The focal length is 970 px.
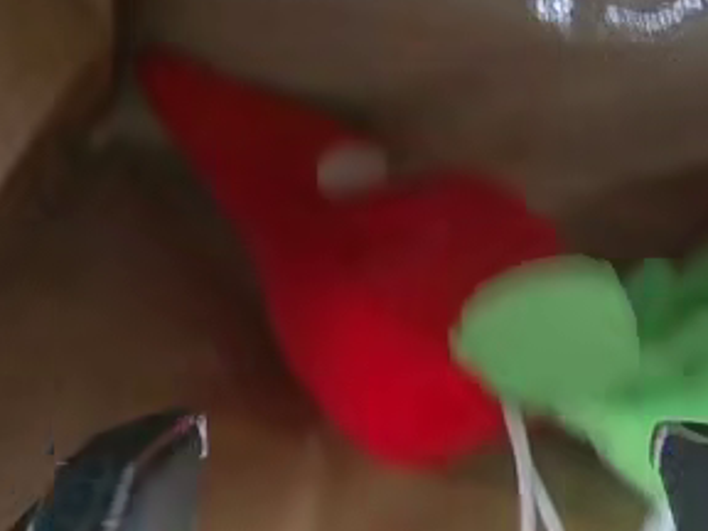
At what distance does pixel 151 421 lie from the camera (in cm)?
9.1

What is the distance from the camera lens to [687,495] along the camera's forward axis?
0.099 m

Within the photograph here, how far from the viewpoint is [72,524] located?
7.2 centimetres

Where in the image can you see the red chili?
(357, 301)

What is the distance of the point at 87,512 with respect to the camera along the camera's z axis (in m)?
0.073
